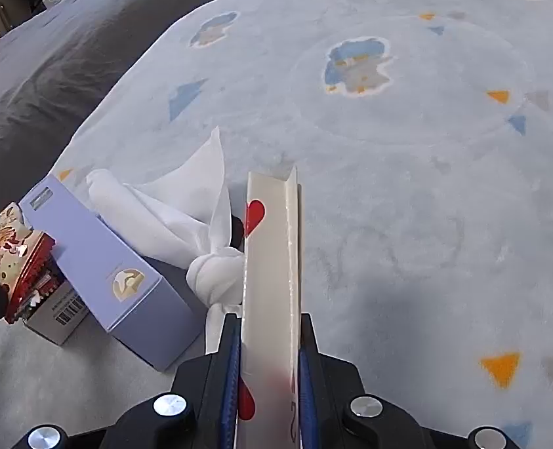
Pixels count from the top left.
Which one is closer up, the spot at pixel [5, 7] or the spot at pixel [413, 36]?
The spot at pixel [413, 36].
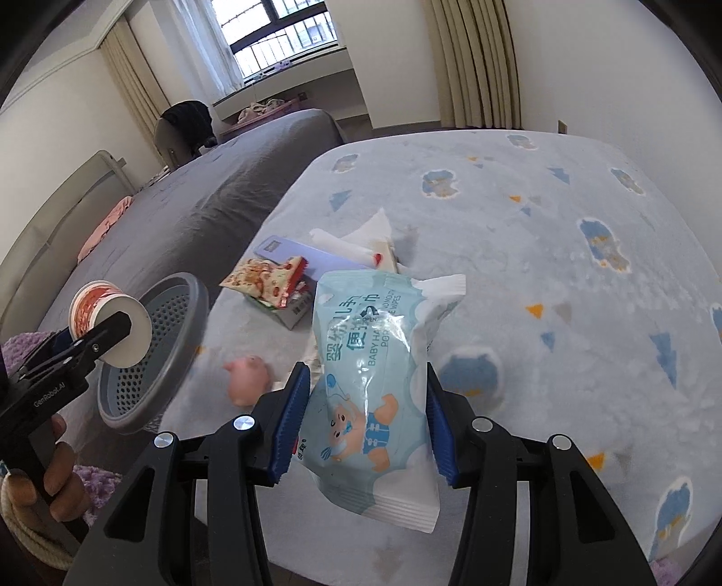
Which one is closer up, the spot at pixel [233, 450] or the spot at pixel [181, 379]?
The spot at pixel [233, 450].
